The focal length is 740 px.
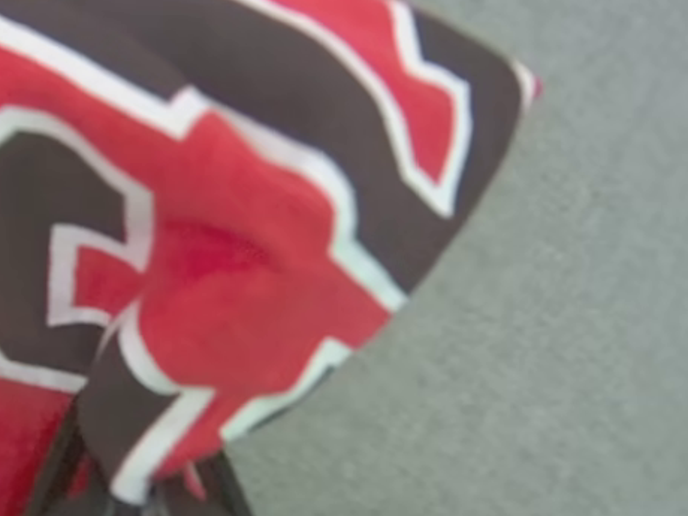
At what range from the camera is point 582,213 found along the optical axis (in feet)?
0.713

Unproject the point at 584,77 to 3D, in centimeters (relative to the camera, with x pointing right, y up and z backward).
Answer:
(6.0, 4.6, -22.2)

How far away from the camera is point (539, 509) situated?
202 millimetres

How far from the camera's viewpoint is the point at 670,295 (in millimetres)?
238

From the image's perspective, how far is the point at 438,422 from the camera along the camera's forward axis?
0.183m

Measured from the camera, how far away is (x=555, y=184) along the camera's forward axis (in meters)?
0.212

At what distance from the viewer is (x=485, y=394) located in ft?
0.631

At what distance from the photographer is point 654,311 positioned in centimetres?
23.3

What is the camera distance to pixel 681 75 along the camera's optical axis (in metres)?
0.249

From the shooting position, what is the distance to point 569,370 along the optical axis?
210 mm
